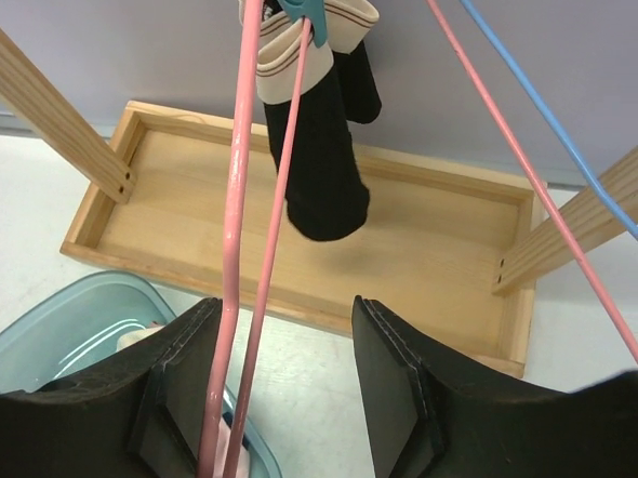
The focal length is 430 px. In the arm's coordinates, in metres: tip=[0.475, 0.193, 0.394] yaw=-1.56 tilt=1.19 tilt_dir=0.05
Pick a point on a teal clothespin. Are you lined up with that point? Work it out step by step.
Teal clothespin: at (300, 4)
Spot straight below the gripper: (317, 363)
Offset right in the picture ~ 0.004 m
Offset up in the picture ~ 0.184 m
Picture right, in the arm's axes = (cos(yaw), sin(yaw)) = (cos(-1.56), sin(-1.56)) = (0.011, -1.000)
Picture up, in the arm's axes = (-sin(yaw), cos(yaw)) = (1.000, 0.011)
Move = offset right * picture right + offset up * picture up = 0.004 * (0.011, -1.000) + 0.184 * (1.000, 0.011) = (0.184, -0.002) m
Goal = tip + move = (0.475, 0.193) + (0.184, -0.002) = (0.659, 0.191) m
Distance to move = sqrt(0.184**2 + (-0.002)**2) = 0.184 m
Lined up (within 0.02 m)? 0.184 >= 0.02, so no
